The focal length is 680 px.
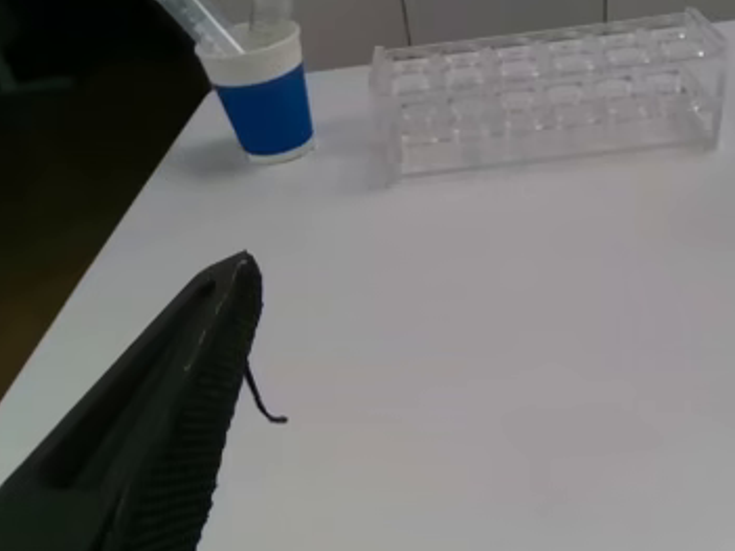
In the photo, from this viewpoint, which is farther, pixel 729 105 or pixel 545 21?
pixel 545 21

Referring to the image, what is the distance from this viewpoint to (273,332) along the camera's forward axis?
15.40 inches

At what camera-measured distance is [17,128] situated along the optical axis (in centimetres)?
297.2

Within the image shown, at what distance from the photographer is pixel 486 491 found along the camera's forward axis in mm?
280

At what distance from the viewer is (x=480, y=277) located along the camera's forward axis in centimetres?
39.1

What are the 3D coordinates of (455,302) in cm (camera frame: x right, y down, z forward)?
(5.0, 1.5, 37.8)

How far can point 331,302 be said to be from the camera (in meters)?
0.40

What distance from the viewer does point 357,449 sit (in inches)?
12.31

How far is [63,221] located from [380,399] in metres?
2.18

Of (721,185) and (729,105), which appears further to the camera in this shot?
(729,105)

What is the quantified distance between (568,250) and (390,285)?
108 millimetres

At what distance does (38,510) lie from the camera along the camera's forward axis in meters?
0.07

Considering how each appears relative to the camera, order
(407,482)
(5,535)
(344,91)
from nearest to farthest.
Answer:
(5,535), (407,482), (344,91)

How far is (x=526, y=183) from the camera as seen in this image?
18.11 inches

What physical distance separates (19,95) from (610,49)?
3.37 metres

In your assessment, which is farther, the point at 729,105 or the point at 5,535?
the point at 729,105

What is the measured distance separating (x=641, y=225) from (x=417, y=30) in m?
1.09

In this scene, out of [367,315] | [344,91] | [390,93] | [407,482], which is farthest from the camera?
[344,91]

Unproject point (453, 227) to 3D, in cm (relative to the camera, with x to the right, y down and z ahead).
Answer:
(5.7, -3.1, 43.6)

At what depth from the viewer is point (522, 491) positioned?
27.6 centimetres

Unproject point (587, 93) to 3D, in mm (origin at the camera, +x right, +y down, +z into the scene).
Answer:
(151, -125, 452)

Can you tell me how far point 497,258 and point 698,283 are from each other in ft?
0.38

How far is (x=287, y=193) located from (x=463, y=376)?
0.23 metres
